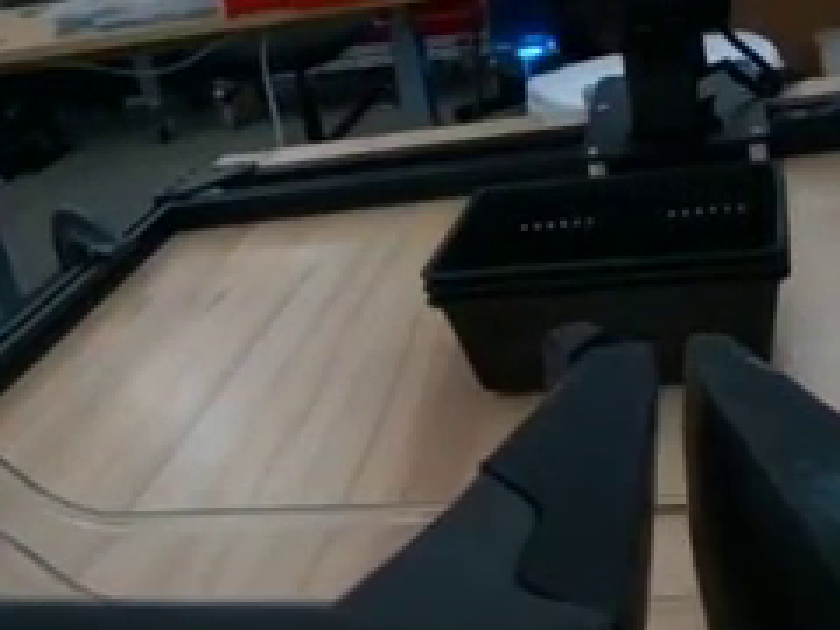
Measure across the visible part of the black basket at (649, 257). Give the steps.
True span ≈ 15.3 cm
Opposite edges: (430, 299), (789, 263)
Span in pixels = √((789 - 430)² + (299 - 263)²) = 361 px
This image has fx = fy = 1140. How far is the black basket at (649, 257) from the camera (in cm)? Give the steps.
Distance = focal length · true span / span in pixels = 1140 · 15.3 / 361 = 48.3 cm
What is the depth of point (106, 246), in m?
0.73
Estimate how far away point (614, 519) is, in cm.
6.9
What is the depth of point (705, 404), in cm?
9.2
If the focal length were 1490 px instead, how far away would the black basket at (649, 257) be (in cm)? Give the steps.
Distance = focal length · true span / span in pixels = 1490 · 15.3 / 361 = 63.1 cm
